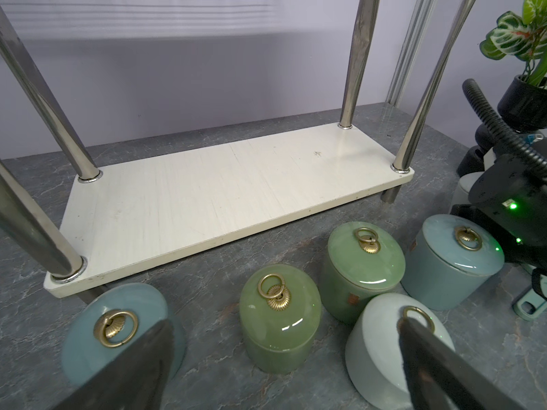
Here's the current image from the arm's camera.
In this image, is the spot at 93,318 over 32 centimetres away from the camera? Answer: No.
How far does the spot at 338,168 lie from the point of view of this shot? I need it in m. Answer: It's about 0.378 metres away.
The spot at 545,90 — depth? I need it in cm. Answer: It's roughly 33.6 centimetres from the lens.
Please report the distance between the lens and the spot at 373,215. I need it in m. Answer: Its depth is about 0.397 metres.
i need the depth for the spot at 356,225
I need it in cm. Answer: 26.3 centimetres, roughly.
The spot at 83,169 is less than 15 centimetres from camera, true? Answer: No.
